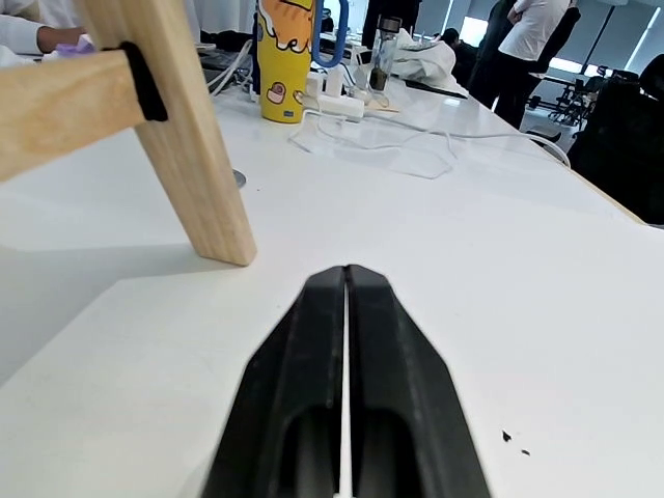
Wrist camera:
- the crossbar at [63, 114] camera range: 0.108 meters
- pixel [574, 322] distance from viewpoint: 0.220 meters
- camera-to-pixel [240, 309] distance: 0.179 meters
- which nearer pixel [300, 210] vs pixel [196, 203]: Pixel [196, 203]
